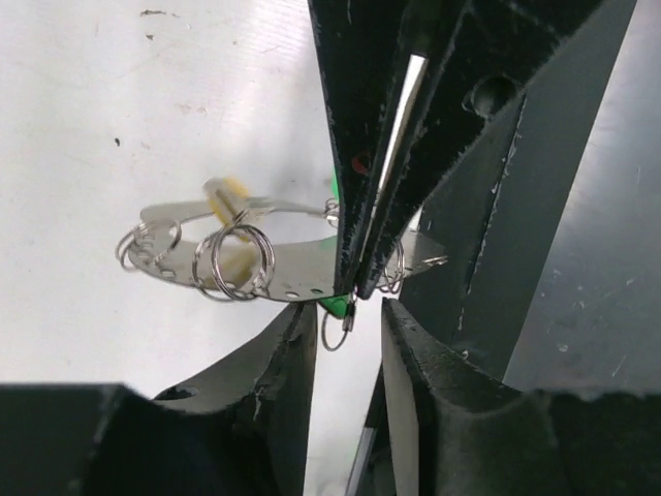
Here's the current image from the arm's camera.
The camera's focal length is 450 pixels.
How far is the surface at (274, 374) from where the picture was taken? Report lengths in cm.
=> Around 8.4 cm.
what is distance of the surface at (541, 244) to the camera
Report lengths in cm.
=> Looks like 39.7 cm.
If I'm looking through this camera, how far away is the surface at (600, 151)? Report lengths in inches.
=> The camera is 14.9 in from the surface at (600, 151).
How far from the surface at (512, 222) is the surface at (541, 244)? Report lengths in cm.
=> My estimate is 3.7 cm.
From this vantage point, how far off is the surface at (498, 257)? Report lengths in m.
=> About 0.397 m.
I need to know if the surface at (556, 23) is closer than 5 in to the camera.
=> yes
